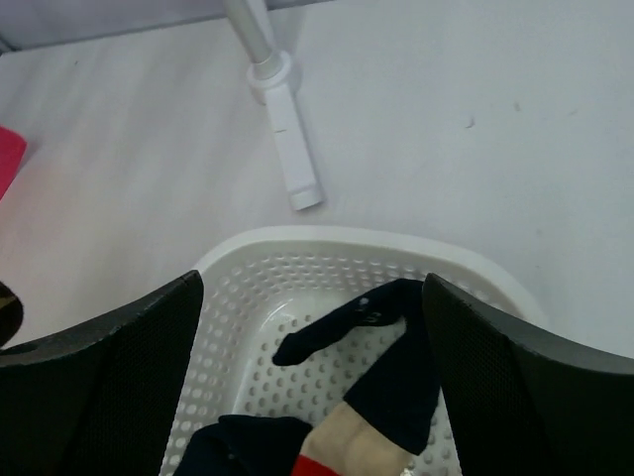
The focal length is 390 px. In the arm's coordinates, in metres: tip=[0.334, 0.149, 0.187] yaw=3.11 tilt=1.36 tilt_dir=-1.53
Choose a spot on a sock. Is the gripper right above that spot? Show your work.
Sock: at (383, 304)
Going straight down, the gripper lands at: (382, 358)
Error right in the image: about 0.012 m
Error up in the image: about 0.022 m
Image right, in the arm's axes = (cos(yaw), sin(yaw)) = (cos(3.11), sin(3.11)) = (-1.000, 0.032)
Image up, in the arm's axes = (-sin(yaw), cos(yaw)) = (-0.032, -1.000)
Move = error right * image right + error up * image up = 0.012 * (-1.000, 0.032) + 0.022 * (-0.032, -1.000) = (-0.013, -0.022) m
Target = tip + move = (0.334, 0.149) + (-0.013, -0.022) = (0.321, 0.127) m
Distance to move = sqrt((-0.013)^2 + (-0.022)^2) = 0.026 m
Lined up (within 0.02 m)? 0.026 >= 0.02, so no
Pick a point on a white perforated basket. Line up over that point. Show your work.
White perforated basket: at (273, 280)
Going straight down, the gripper lands at: (382, 358)
Error right in the image: about -0.075 m
Error up in the image: about 0.058 m
Image right, in the arm's axes = (cos(yaw), sin(yaw)) = (cos(3.11), sin(3.11)) = (-1.000, 0.032)
Image up, in the arm's axes = (-sin(yaw), cos(yaw)) = (-0.032, -1.000)
Move = error right * image right + error up * image up = -0.075 * (-1.000, 0.032) + 0.058 * (-0.032, -1.000) = (0.073, -0.060) m
Target = tip + move = (0.334, 0.149) + (0.073, -0.060) = (0.407, 0.089) m
Distance to move = sqrt(0.073^2 + (-0.060)^2) = 0.094 m
Lined up before the move (within 0.02 m)? 0.094 >= 0.02, so no
